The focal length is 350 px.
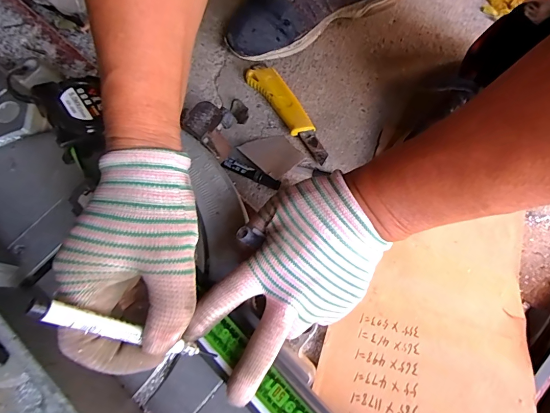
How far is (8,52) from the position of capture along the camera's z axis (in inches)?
19.63

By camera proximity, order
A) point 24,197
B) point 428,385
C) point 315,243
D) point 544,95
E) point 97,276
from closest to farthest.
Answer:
point 544,95, point 97,276, point 315,243, point 428,385, point 24,197

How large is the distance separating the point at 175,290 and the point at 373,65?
1.413 feet

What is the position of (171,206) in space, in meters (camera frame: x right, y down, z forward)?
(-0.064, 0.000, 0.222)

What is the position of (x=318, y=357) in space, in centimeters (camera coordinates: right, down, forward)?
(4.1, 14.2, 33.1)

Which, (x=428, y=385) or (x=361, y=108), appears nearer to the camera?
(x=428, y=385)

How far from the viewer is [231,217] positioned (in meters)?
0.348

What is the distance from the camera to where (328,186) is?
0.283 meters

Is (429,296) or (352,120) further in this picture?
(352,120)

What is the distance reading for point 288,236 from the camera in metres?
0.268

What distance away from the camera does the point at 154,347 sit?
0.708ft

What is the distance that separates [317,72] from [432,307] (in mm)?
345

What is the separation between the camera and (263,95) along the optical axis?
1.612 feet

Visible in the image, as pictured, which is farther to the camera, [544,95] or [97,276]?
[97,276]

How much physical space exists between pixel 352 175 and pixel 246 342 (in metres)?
0.152

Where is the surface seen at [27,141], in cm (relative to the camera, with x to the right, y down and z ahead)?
(-24.8, -6.5, 36.4)

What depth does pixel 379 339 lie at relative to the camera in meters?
0.329

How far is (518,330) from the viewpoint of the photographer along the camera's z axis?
341 mm

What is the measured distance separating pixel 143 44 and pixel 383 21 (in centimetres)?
43.0

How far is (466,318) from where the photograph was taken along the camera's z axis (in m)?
0.346

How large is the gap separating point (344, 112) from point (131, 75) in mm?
320

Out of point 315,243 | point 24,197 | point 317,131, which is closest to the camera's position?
point 315,243

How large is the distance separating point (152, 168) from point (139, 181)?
0.012 m
